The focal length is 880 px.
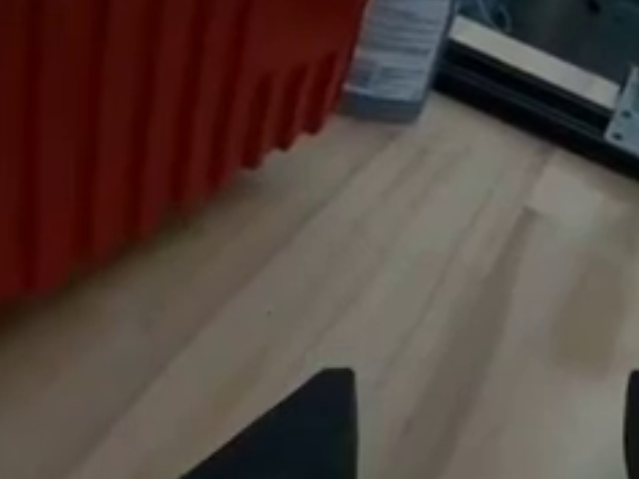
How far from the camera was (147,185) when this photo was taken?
437 mm

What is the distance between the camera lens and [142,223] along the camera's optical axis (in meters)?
0.455

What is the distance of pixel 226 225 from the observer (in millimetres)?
539

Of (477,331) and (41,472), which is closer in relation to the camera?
(41,472)

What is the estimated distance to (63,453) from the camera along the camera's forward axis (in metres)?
0.388

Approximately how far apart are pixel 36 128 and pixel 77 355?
0.130 m

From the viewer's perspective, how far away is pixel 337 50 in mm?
533

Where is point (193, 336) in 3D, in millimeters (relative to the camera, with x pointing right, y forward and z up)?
(-63, 460, -50)

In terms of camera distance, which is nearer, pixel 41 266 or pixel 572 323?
pixel 41 266

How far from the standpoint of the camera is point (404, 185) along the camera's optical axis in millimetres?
621

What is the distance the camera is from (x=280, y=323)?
482 mm

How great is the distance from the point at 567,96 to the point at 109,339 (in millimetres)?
490

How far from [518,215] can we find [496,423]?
213 mm

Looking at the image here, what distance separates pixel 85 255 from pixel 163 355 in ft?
0.203

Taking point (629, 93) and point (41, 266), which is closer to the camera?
point (41, 266)

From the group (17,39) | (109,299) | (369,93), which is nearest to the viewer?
(17,39)

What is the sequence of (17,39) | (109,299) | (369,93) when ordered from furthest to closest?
1. (369,93)
2. (109,299)
3. (17,39)

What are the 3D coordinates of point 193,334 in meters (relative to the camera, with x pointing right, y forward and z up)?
(-0.063, 0.462, -0.049)

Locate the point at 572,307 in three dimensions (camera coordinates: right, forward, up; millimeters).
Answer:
(164, 552, -44)

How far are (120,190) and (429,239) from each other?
223 mm

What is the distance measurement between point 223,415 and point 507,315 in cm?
19.8

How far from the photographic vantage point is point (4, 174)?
35.1 cm

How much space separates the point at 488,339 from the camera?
0.509 m
